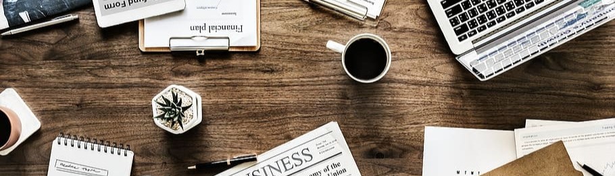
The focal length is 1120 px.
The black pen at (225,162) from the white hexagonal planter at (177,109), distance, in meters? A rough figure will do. Somewhere around 0.14 m.
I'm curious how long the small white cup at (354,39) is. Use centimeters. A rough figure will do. I'd guess 12 cm.
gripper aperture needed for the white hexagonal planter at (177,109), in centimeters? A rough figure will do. 9 cm or so.
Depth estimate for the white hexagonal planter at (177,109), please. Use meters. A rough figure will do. About 2.05 m from the camera.
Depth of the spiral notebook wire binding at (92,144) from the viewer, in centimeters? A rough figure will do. The depth is 212 cm.
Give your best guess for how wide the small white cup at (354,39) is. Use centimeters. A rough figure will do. Maybe 9 cm.
